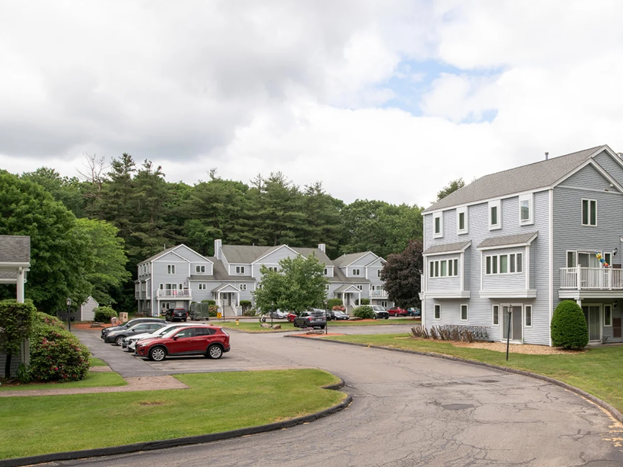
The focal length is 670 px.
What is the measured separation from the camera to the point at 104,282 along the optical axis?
79.3 metres

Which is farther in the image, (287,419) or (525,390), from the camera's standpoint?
(525,390)

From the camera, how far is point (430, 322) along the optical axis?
138 feet

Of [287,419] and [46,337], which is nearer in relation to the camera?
[287,419]

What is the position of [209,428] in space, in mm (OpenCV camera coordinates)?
(-2114, 4094, 14308)

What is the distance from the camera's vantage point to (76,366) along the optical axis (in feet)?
76.1

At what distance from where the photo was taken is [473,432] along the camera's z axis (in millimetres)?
14068

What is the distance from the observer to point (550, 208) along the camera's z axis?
108 feet

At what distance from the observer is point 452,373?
2481cm

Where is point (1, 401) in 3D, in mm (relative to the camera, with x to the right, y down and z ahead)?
(-8127, 4429, 18573)

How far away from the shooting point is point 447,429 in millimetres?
14396

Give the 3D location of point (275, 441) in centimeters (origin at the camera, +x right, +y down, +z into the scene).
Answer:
(-70, 418, 1359)

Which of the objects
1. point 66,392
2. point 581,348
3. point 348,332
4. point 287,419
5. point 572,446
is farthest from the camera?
point 348,332

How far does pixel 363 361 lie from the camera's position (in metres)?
29.2

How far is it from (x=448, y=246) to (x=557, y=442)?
27.7m

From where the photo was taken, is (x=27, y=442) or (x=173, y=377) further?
(x=173, y=377)

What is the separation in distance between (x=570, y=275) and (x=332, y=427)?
21.7 meters

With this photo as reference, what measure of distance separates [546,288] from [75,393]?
899 inches

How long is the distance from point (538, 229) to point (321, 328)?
23.4m

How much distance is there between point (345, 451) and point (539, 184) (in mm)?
25327

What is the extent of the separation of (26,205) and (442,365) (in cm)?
3685

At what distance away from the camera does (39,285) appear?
53.0 meters

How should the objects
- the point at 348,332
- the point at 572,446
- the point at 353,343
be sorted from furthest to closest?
the point at 348,332 → the point at 353,343 → the point at 572,446
